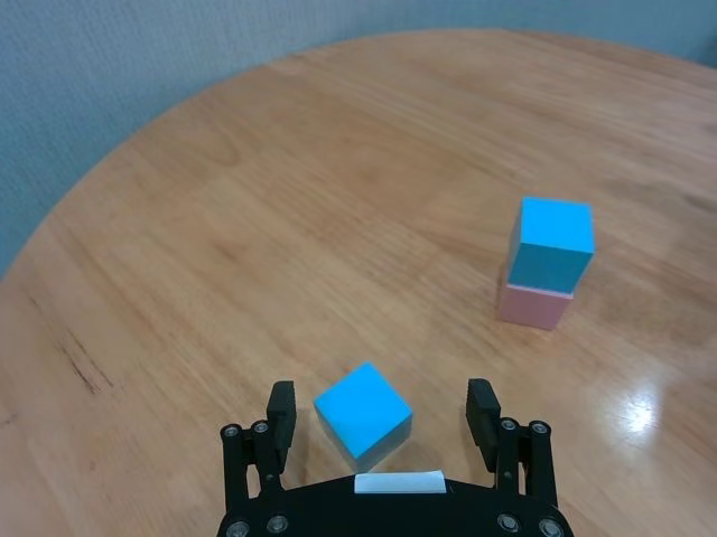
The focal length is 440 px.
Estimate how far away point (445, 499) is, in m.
0.10
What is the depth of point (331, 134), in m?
0.34
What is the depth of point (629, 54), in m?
0.39
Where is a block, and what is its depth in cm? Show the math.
Location: (364, 416)
Opposite edges: (339, 382), (390, 450)
Apparent size = sqrt((390 - 339)^2 + (450 - 382)^2) = 85 px
Real size: about 3.6 cm
Distance from the camera = focal length * real size / apparent size = 440 * 3.6 / 85 = 18.6 cm
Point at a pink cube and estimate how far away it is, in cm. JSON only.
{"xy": [539, 308], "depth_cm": 21.6}
